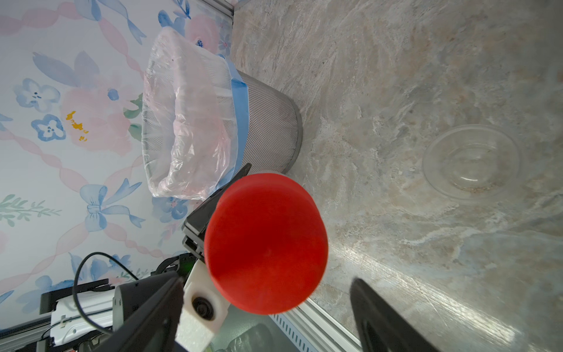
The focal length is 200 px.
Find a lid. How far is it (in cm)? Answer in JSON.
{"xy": [265, 243], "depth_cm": 9.5}
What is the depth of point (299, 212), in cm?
9.7
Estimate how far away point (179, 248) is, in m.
0.801
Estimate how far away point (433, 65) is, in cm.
28.5
